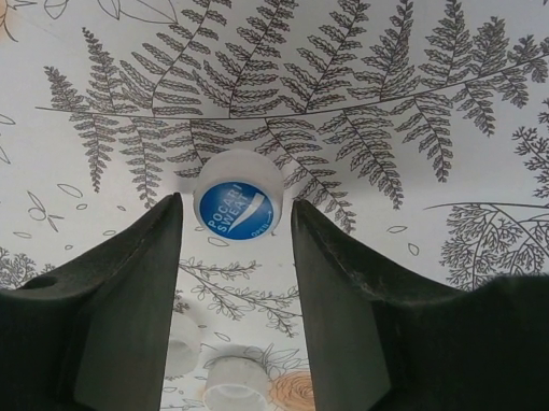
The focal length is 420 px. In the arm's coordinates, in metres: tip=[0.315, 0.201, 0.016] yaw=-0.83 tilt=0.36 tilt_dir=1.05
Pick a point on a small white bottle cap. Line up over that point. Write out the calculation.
Small white bottle cap: pixel (240, 189)
Spot straight below the gripper: (236, 205)
Error right in the image ≈ 0.002 m
Error up in the image ≈ 0.013 m
Image right, in the arm's axes = (cos(yaw), sin(yaw)) = (cos(-0.83), sin(-0.83)) = (0.675, -0.738)
Image up, in the arm's axes = (-sin(yaw), cos(yaw)) = (0.738, 0.675)
Move = error right × image right + error up × image up = 0.002 × (0.675, -0.738) + 0.013 × (0.738, 0.675) = (0.011, 0.007) m
Target = tip + move = (0.315, 0.201) + (0.011, 0.007) = (0.326, 0.208) m
Length of the move = √(0.011² + 0.007²) = 0.013 m
Lined up before moving (within 0.02 m)? 0.013 < 0.02, so yes
